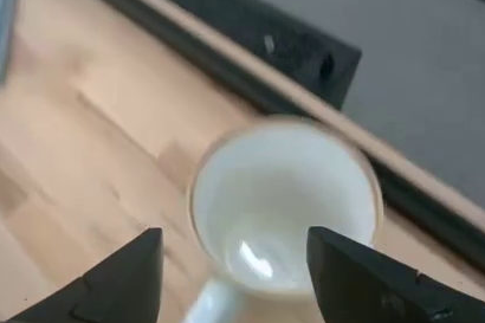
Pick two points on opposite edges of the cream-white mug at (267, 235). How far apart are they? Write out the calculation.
Physical span ≈ 9.0 cm
Opposite edges: (223, 137), (298, 301)
Span in the image = √((298 - 223)² + (301 - 137)²) = 180 px
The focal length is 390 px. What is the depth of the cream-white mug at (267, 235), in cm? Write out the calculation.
Depth = focal length · physical span / span in the image = 390 · 9.0 / 180 = 19.5 cm
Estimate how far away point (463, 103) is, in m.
1.25
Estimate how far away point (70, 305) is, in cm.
6.3
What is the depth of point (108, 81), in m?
0.38
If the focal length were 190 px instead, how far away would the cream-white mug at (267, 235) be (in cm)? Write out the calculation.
Depth = focal length · physical span / span in the image = 190 · 9.0 / 180 = 9.5 cm
